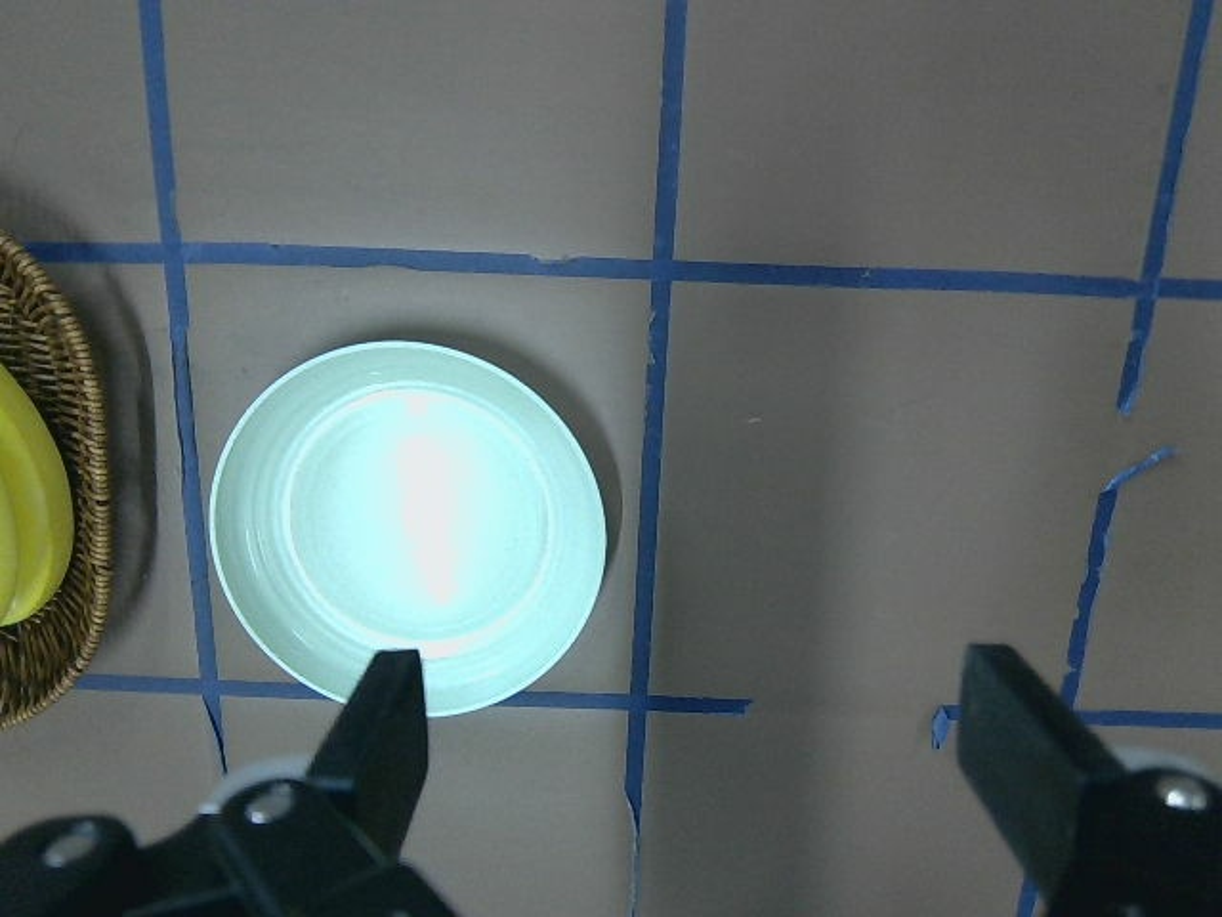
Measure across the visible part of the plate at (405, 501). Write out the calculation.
True span ≈ 19.7 cm
Edges: (211, 491), (605, 560)
Apparent span = sqrt((605 - 211)^2 + (560 - 491)^2) = 400 px
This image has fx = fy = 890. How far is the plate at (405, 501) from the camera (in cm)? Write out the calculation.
Depth = focal length * true span / apparent span = 890 * 19.7 / 400 = 43.8 cm
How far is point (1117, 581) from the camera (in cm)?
47.9
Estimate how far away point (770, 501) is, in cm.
46.6
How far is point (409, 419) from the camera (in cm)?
44.7
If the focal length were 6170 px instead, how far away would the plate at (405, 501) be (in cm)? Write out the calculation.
Depth = focal length * true span / apparent span = 6170 * 19.7 / 400 = 303.9 cm
